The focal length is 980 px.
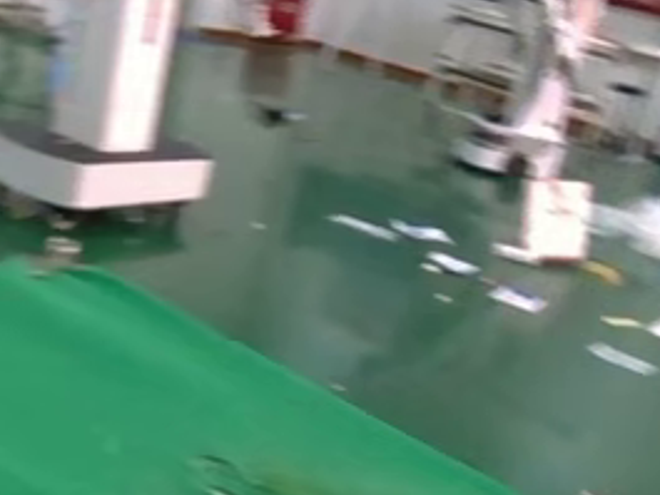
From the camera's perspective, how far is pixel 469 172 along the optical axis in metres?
5.016

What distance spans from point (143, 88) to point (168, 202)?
393 mm

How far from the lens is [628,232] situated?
14.860ft

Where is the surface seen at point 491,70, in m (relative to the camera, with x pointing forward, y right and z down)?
(6.063, 0.984, -1.071)

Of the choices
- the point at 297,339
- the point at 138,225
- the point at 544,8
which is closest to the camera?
the point at 297,339

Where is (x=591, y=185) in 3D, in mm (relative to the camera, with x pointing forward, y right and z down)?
(5152, 1360, -318)

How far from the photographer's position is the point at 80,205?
2.879m

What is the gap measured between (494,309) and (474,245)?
66.8 centimetres

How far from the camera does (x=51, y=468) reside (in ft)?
1.918

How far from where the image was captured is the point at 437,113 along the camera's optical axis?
6.151 meters

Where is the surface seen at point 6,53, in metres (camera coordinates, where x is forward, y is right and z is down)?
(5.140, -1.701, -1.015)

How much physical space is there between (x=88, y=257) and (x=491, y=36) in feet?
13.073

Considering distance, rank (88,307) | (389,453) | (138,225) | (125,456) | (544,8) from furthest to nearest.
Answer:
(544,8) > (138,225) > (88,307) > (389,453) > (125,456)

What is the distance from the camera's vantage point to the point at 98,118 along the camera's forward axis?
9.689 feet

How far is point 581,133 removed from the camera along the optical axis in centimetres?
608.6

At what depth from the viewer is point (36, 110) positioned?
168.97 inches

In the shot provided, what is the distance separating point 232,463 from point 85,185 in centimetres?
234.4

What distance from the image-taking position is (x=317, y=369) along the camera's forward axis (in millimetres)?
2571

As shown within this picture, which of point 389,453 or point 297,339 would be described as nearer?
point 389,453

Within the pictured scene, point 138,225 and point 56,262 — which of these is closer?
point 56,262

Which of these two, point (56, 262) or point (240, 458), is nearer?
point (240, 458)

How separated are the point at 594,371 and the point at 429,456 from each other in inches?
93.12

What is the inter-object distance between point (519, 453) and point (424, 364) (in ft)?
1.511
